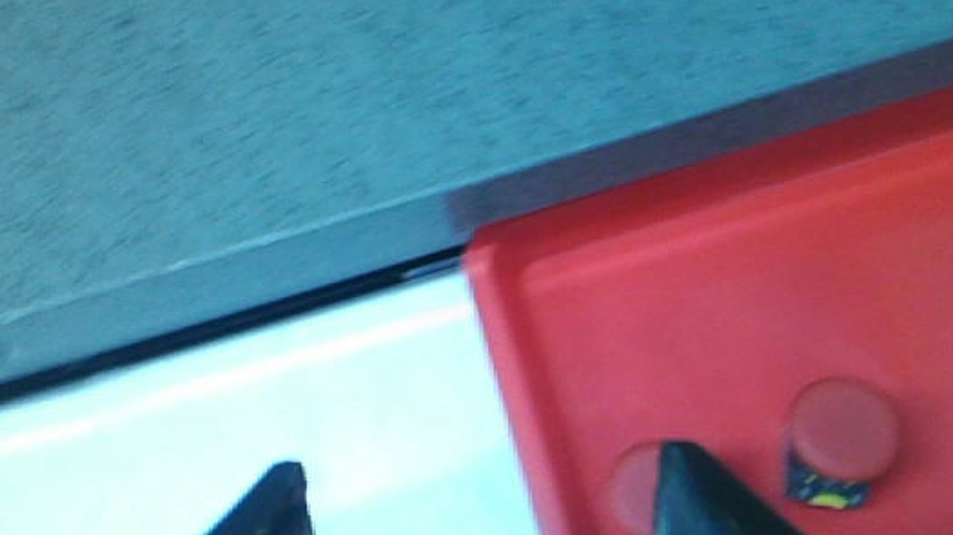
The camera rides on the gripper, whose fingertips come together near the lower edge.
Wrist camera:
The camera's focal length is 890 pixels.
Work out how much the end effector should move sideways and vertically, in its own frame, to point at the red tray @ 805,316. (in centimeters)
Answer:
It's 14.7 centimeters right and 9.1 centimeters down in the gripper's frame.
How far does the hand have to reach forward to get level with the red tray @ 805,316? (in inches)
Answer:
About 11.1 inches along the axis.
